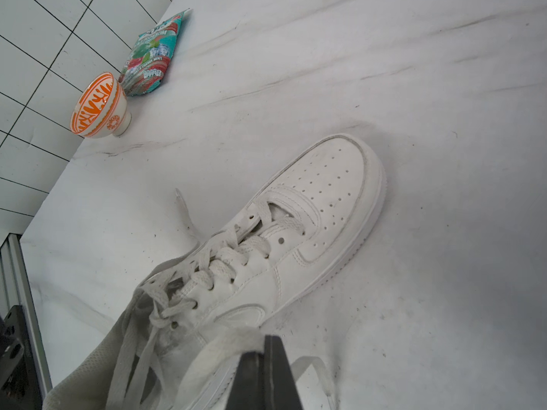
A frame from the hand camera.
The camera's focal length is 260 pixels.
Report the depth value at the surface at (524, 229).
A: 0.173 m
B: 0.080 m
A

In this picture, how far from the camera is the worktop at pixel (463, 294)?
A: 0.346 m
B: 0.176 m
B

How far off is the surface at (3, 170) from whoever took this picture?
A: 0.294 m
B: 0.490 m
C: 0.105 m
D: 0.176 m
B

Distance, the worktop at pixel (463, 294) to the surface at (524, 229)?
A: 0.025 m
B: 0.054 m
B

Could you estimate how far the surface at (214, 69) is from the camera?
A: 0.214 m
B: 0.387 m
B

